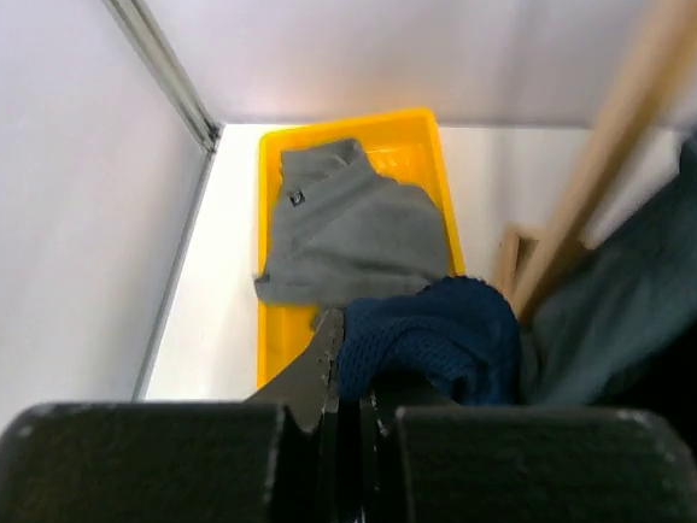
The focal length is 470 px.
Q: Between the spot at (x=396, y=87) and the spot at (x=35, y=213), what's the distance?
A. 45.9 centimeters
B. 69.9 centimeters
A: A
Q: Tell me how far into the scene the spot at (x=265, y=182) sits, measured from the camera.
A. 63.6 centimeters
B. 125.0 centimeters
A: A
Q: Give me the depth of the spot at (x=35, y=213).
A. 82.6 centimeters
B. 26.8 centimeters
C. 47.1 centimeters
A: C
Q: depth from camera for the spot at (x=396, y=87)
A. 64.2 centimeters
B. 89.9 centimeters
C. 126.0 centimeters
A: A
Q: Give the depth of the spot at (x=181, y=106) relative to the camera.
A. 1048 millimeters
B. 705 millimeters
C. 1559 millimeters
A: B
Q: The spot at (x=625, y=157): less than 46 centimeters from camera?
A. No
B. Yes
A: B
